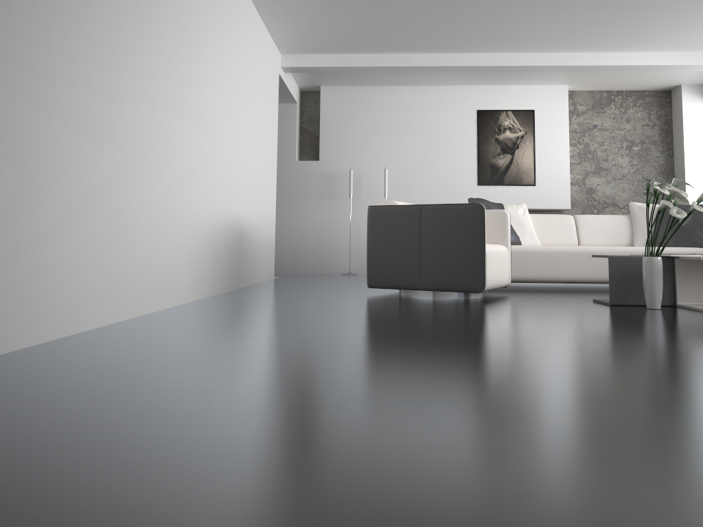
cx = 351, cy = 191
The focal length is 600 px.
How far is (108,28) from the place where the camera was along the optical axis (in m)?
2.59

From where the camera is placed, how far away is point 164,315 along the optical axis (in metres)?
2.97

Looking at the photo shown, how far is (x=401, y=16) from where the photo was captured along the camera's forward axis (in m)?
5.64

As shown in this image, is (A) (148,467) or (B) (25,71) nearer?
(A) (148,467)

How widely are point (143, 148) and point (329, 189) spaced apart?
16.6 ft

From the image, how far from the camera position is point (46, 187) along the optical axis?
2.13 m

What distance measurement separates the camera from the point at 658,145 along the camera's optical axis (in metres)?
8.06

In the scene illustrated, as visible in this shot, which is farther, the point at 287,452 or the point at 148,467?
the point at 287,452

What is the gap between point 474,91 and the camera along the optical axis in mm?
7988

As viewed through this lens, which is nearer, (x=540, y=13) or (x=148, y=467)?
(x=148, y=467)

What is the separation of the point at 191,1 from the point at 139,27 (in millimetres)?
849

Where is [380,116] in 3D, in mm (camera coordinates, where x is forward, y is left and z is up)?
(8025, -387, 983)

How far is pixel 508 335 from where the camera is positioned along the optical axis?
243cm

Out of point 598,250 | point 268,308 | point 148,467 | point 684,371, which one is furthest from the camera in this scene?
point 598,250

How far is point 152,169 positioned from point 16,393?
5.91 feet

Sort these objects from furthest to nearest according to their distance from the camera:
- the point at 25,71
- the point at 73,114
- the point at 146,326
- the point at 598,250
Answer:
the point at 598,250 > the point at 146,326 > the point at 73,114 > the point at 25,71

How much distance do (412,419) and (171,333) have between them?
144 centimetres

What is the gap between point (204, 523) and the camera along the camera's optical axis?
2.48 feet

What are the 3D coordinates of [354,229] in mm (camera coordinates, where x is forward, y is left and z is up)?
(7906, -40, -504)

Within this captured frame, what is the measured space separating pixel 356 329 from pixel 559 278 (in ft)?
10.9

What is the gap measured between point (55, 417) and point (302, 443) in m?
0.52

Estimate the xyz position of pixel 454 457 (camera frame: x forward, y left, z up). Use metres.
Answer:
(1.01, -0.17, -0.44)

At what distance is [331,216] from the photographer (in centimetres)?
794
